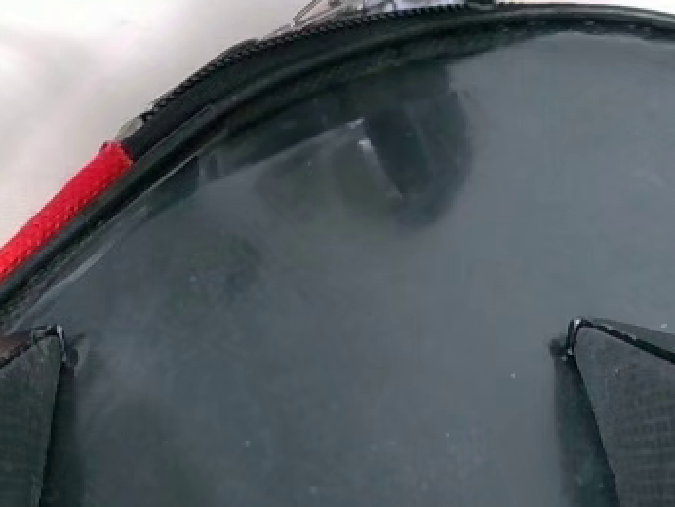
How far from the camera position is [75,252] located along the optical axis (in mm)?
107

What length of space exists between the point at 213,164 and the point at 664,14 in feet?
0.266

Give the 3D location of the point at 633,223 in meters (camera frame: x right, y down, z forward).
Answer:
(0.044, -0.004, 0.121)

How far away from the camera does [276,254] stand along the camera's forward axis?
11.0 centimetres

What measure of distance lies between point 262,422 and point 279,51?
0.195ft

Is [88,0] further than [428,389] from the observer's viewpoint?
Yes

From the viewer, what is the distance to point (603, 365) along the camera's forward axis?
95 mm

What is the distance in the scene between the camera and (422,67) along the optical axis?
0.128 metres

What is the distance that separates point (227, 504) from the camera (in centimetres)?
9.3

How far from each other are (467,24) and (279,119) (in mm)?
36

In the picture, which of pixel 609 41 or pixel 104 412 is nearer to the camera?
pixel 104 412

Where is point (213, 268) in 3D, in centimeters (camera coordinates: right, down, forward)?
(-1.8, 0.2, 10.8)

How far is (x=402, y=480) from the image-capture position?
9.7cm

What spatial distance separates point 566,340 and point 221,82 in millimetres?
63

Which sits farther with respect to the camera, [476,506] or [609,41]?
[609,41]

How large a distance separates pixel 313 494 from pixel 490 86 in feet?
0.234

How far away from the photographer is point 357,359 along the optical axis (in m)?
0.104

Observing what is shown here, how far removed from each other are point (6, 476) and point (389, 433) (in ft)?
0.156

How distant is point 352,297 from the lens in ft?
0.355

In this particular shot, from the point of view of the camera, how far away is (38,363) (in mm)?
84

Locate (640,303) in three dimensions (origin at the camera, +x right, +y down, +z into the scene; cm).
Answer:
(4.2, 0.7, 11.4)
